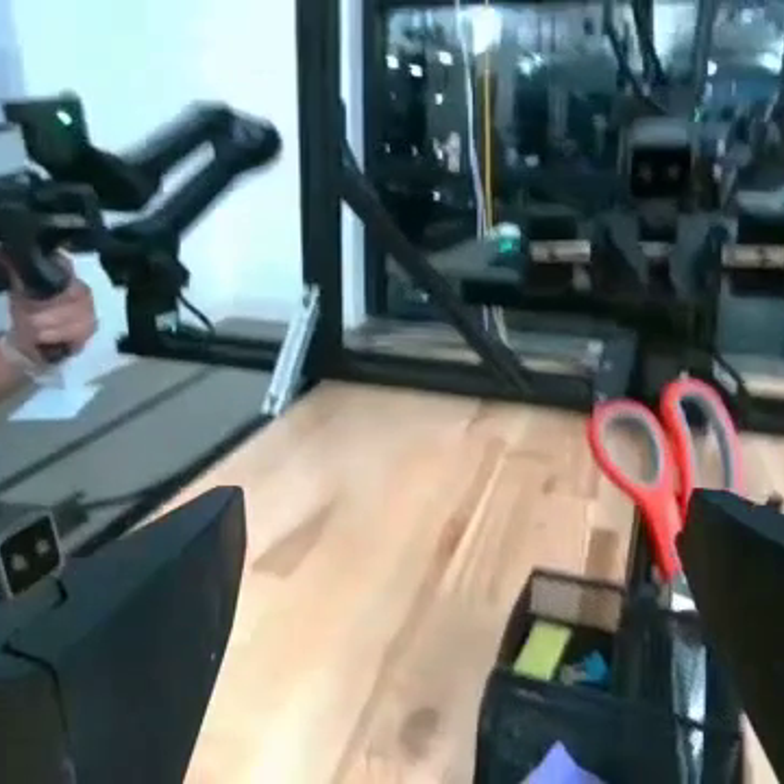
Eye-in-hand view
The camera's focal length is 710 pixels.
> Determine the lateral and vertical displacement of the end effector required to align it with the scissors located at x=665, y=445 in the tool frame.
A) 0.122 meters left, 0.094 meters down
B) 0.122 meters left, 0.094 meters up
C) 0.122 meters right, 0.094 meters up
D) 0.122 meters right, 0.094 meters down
D
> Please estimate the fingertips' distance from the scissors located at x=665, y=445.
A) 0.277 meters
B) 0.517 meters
A
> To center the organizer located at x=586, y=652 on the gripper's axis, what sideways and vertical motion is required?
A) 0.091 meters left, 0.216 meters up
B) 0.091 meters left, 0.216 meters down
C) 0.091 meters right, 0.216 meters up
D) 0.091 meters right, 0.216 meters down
D
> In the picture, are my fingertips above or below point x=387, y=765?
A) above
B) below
A
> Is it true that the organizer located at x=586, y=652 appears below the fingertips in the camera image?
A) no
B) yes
B
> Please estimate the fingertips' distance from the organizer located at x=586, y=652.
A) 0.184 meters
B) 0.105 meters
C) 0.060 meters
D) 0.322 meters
D
